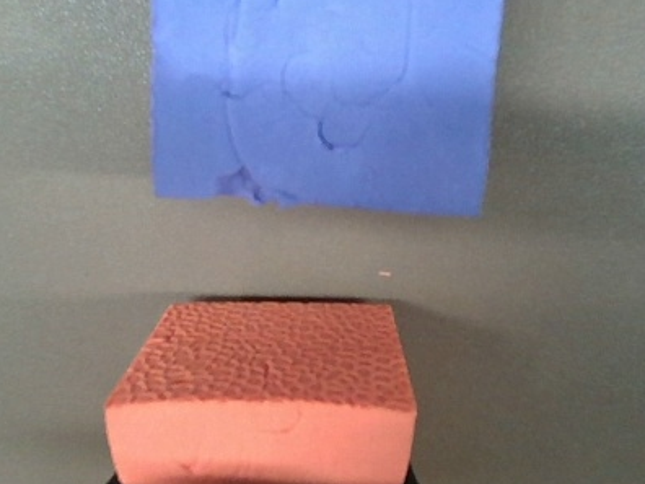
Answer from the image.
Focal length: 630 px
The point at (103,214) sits 179 mm from the camera.
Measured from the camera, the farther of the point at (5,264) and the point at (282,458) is the point at (5,264).
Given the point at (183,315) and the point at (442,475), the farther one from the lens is the point at (442,475).
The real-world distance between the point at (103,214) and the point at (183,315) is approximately 45 mm.
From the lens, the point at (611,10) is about 163 mm away.
